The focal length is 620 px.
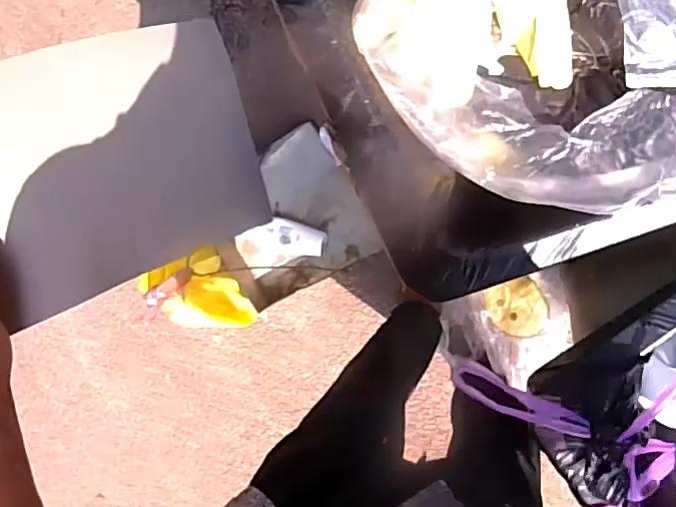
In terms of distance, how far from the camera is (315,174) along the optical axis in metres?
1.386

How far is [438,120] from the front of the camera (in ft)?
1.934

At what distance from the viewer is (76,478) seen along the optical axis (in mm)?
1808

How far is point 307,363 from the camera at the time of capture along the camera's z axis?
4.957 feet

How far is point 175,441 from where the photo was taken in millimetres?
1635

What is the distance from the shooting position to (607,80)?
0.575m

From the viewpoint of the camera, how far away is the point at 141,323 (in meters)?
1.593
